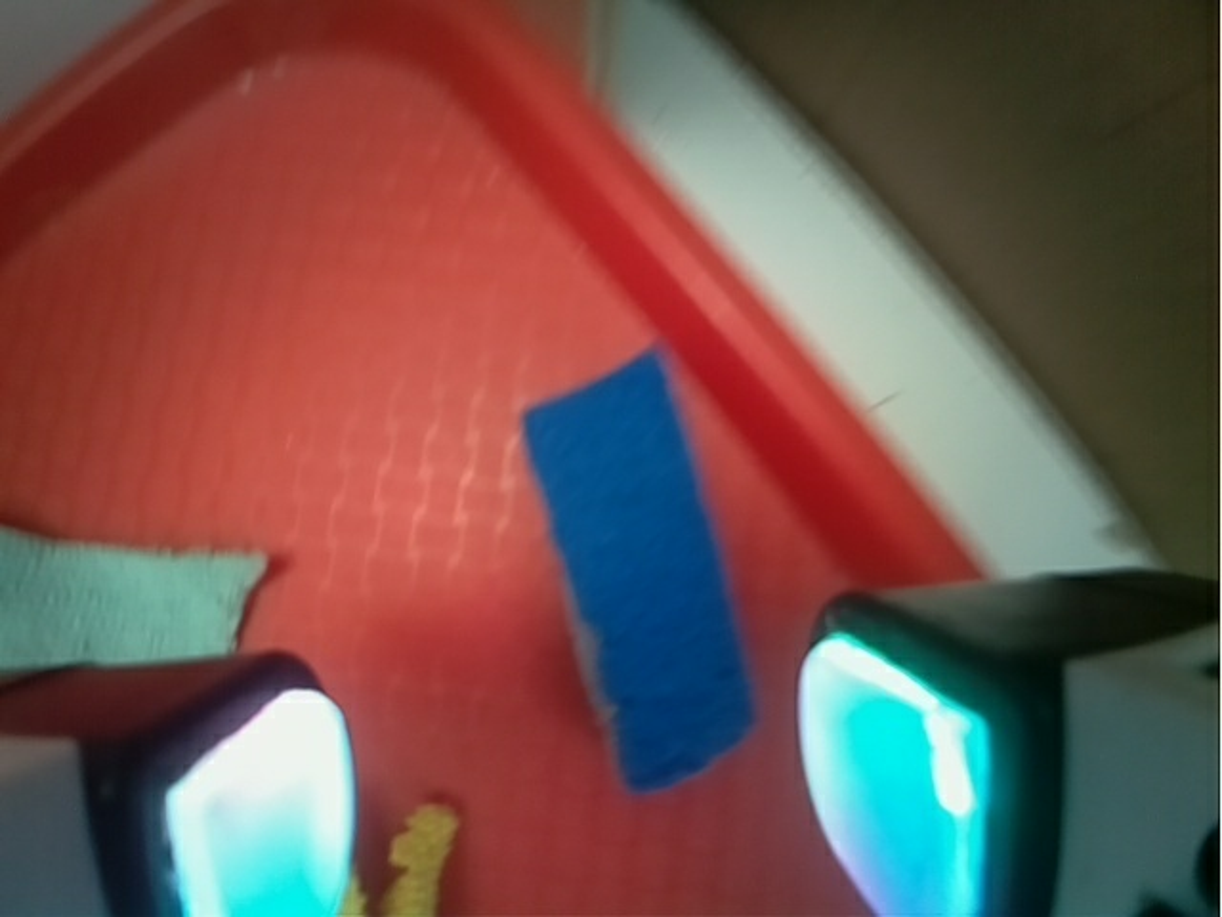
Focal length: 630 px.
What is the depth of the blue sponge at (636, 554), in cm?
12.4
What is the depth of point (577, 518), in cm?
12.5
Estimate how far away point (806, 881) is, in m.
0.120
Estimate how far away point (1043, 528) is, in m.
0.132
